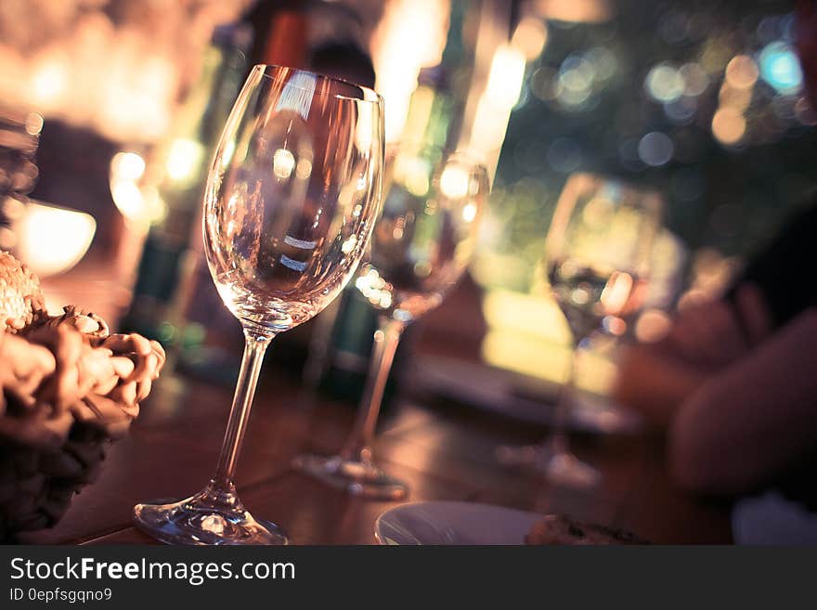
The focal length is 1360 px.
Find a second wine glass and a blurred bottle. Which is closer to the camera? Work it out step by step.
Second wine glass: at (406, 289), depth ≈ 80.2 cm
Blurred bottle: at (351, 308), depth ≈ 98.4 cm
Depths: 80.2 < 98.4
Answer: second wine glass
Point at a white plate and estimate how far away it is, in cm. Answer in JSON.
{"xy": [452, 525], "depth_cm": 66.9}
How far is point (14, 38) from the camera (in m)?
1.336
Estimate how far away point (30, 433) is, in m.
0.512
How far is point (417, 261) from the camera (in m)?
0.795
